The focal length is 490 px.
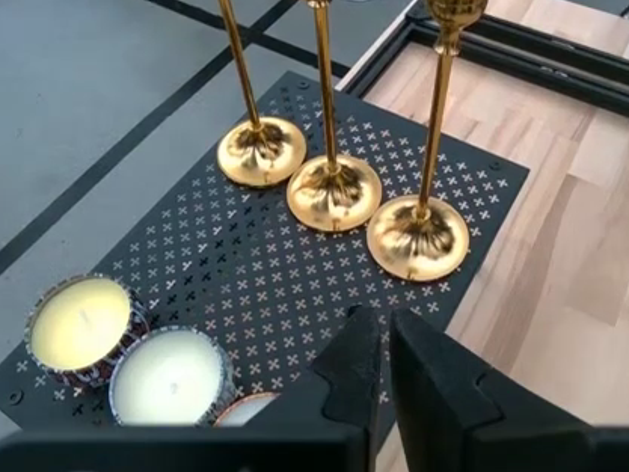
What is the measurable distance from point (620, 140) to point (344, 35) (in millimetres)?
1620

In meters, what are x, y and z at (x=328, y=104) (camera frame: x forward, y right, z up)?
(0.277, 0.008, 0.074)

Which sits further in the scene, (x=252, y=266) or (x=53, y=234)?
(x=53, y=234)

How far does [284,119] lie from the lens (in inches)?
15.50

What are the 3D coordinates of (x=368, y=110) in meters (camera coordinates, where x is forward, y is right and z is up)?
(0.394, 0.044, 0.101)

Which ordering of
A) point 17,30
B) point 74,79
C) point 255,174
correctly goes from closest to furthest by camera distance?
point 255,174
point 74,79
point 17,30

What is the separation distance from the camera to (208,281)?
0.322m

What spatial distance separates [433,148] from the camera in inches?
9.90

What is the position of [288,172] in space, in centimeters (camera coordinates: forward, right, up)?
(36.0, -1.8, 4.6)

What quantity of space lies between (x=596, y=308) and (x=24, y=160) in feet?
5.977

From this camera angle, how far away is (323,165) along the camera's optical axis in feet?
1.137

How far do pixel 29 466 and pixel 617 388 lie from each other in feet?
1.525

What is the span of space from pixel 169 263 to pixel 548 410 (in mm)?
300

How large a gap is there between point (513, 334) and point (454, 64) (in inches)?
14.44

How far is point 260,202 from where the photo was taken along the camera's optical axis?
0.353 m

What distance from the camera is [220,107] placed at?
1791 mm

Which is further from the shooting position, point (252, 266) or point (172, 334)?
point (252, 266)

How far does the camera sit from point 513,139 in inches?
21.58

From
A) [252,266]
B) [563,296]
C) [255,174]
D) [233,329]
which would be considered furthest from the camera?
[563,296]

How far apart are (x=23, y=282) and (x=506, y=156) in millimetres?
1423

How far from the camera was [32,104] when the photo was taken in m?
1.876

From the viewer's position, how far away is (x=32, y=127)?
1810 millimetres

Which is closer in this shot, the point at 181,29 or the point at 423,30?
the point at 423,30
